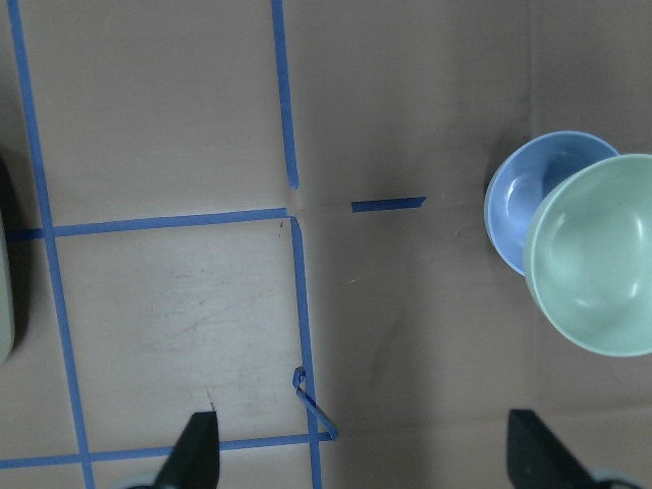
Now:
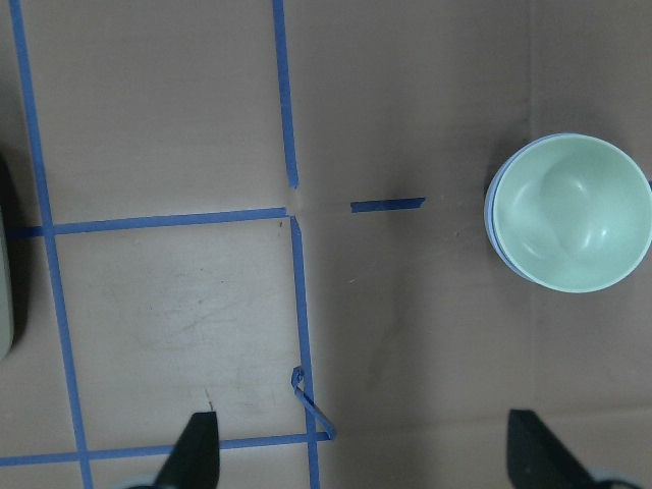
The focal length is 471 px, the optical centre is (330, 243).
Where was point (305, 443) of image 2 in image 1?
[307, 444]
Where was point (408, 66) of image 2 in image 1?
[407, 66]
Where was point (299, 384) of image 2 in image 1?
[300, 385]
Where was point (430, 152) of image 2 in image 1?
[430, 151]
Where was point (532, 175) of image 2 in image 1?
[532, 174]
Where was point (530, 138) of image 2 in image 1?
[530, 136]
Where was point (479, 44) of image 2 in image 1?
[478, 43]
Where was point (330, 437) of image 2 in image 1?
[332, 437]
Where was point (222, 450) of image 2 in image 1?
[223, 451]
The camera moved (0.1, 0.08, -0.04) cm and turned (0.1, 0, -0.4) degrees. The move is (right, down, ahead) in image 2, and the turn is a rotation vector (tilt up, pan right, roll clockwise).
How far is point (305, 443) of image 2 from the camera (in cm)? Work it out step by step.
In image 1: (307, 444)
Lens distortion: small
Corrected for the turn = (307, 444) rotated by (-0.1, 0, 0.4) degrees = (306, 445)
Shift in y = 445 - 443 = 2 px, too small to triangulate
Depth ≈ 49.9 cm
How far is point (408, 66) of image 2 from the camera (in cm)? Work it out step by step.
In image 1: (407, 66)
Lens distortion: small
Corrected for the turn = (407, 66) rotated by (-0.1, 0, 0.4) degrees = (408, 67)
Shift in y = 67 - 66 = 1 px, too small to triangulate
Depth ≈ 44.8 cm
